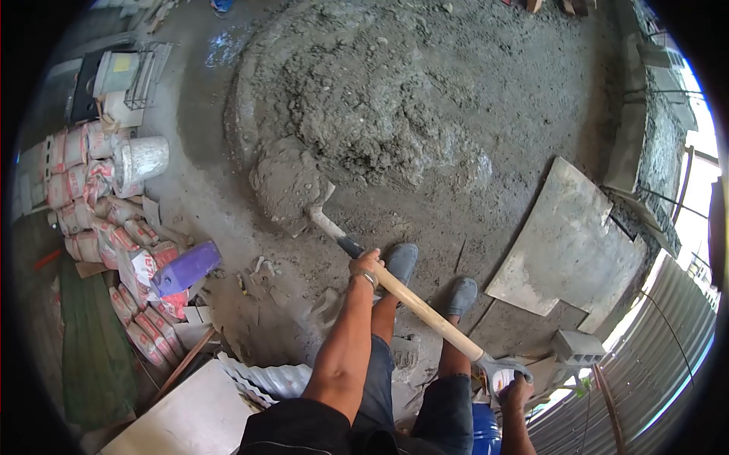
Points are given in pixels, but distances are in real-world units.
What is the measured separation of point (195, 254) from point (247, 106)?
2.718 feet

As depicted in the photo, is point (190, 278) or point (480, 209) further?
point (190, 278)

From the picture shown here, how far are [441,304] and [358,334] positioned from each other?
2.258 feet

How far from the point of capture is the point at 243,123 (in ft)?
2.36

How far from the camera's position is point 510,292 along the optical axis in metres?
0.85

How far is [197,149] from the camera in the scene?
96.1 centimetres

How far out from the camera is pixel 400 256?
0.87 metres

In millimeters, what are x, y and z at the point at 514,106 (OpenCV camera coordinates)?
(515, -457, 620)

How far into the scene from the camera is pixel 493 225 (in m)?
0.80

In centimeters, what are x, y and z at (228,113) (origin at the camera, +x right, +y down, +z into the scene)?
(-61.3, -52.7, 77.7)

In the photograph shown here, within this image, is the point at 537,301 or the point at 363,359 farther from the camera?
the point at 537,301

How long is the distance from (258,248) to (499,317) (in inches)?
48.26

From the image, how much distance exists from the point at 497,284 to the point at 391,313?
478 millimetres

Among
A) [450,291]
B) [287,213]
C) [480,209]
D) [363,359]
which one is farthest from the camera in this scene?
[450,291]

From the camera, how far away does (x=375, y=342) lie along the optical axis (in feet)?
1.83

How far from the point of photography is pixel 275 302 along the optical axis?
1.15 metres

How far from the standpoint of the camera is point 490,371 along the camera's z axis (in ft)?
1.43

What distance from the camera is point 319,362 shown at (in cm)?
33.6

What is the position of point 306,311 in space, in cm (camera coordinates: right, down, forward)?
(-31.9, 38.9, 111.2)

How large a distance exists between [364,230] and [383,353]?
1.607 ft

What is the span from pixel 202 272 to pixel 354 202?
0.92 m

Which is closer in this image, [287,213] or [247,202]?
[287,213]

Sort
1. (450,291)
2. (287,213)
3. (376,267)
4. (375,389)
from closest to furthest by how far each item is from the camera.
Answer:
(375,389) < (376,267) < (287,213) < (450,291)
